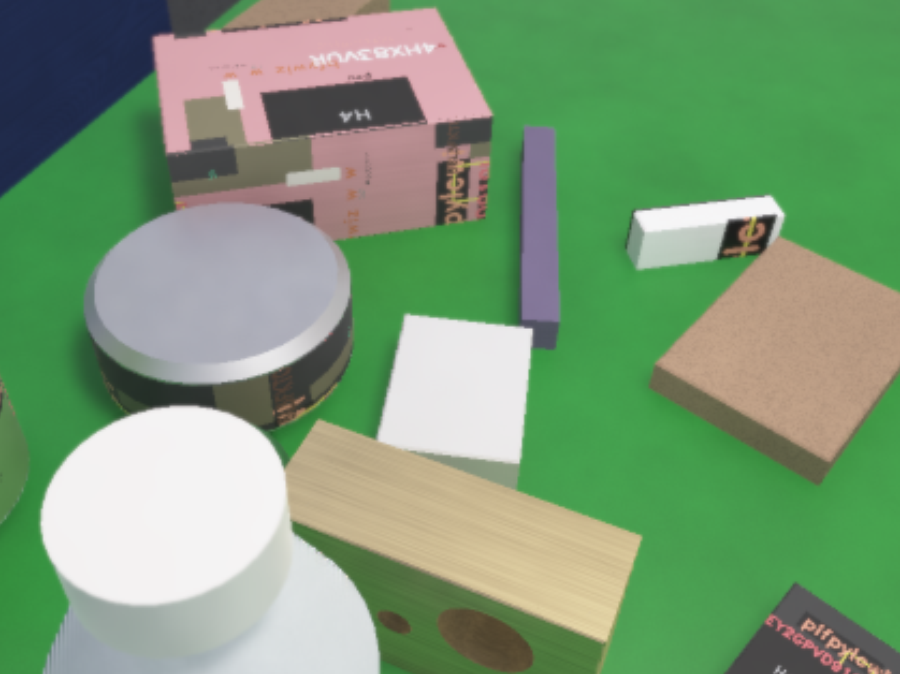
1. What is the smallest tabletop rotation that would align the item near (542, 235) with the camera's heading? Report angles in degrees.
1
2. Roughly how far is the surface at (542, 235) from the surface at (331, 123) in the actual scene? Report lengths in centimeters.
8.7
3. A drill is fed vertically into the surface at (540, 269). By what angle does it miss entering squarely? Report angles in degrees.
0
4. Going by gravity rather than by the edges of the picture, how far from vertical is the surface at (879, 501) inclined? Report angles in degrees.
90
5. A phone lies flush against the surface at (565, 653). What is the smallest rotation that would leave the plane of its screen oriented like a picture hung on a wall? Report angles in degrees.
0
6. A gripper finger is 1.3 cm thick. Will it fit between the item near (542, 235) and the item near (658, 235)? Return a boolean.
true
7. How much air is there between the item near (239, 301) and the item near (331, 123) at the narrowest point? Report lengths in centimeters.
0.8
